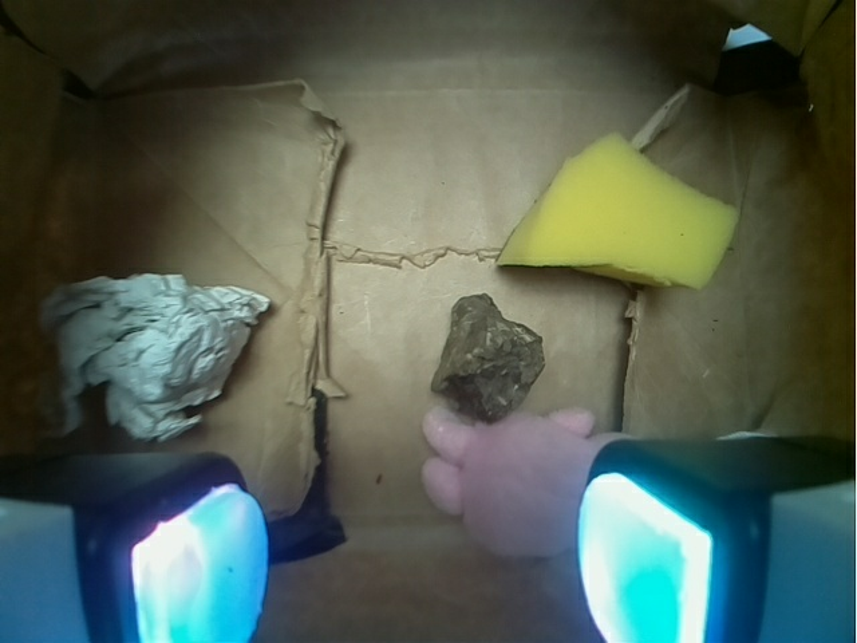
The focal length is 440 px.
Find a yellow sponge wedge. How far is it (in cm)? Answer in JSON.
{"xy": [623, 216], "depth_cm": 12.3}
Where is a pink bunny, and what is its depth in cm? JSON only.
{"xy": [516, 474], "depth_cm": 12.5}
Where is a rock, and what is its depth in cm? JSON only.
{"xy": [489, 356], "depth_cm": 12.5}
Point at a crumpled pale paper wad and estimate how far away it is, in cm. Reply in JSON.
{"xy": [151, 348], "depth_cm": 11.3}
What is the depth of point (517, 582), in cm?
14.5
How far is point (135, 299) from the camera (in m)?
0.123
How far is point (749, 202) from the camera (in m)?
0.154
